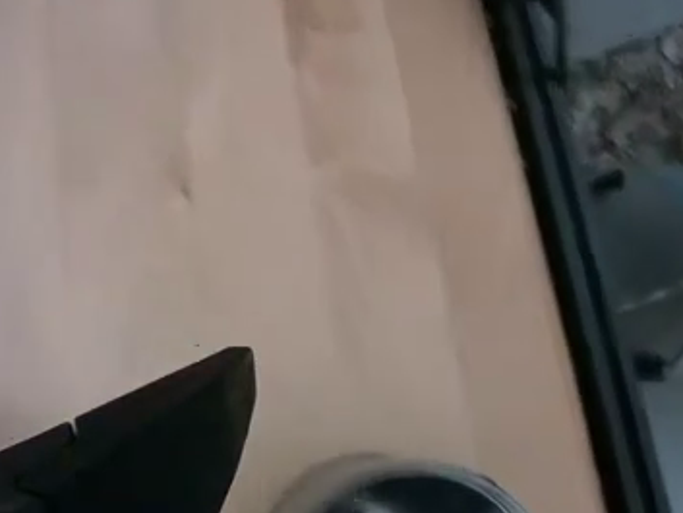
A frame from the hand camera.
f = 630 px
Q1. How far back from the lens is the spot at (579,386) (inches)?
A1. 10.1 inches, roughly.

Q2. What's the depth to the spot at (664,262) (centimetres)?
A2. Roughly 113.6 centimetres.

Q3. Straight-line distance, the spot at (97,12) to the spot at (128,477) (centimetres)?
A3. About 25.0 centimetres.

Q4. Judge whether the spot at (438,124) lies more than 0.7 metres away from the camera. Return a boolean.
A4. false

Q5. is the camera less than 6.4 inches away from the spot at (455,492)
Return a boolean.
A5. false

